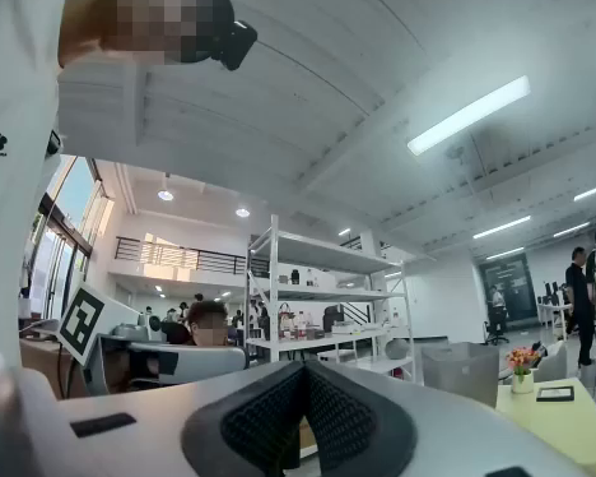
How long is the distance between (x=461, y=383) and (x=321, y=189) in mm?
2767

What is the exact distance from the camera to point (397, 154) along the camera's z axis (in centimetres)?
216.9

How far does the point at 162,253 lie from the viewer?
6.61 m

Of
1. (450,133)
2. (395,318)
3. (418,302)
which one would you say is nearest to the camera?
(450,133)

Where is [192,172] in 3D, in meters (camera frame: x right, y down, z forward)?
(-1.218, -0.787, 2.045)

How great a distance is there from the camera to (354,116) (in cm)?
176.1

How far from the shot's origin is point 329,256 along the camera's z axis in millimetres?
2145

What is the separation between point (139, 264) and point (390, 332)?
8.28 m

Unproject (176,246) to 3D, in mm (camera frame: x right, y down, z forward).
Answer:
(-4830, 228, 6848)

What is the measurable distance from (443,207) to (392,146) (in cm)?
158.7

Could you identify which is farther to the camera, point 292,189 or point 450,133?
point 292,189

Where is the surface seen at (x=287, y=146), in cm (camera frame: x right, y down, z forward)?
(-12.9, -108.0, 214.1)

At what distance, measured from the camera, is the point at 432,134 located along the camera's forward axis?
1.39 metres

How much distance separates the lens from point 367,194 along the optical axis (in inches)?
116.57

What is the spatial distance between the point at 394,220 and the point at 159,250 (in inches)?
314.76

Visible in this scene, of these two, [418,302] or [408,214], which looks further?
[418,302]

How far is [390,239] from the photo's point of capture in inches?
153.99

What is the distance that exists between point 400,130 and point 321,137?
87.9 cm

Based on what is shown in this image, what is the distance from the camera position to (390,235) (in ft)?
12.90

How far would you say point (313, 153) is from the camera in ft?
7.38

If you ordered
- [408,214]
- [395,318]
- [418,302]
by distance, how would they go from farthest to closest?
[418,302] > [408,214] > [395,318]

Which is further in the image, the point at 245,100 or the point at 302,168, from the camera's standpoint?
the point at 302,168

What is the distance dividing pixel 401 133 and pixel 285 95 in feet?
4.25
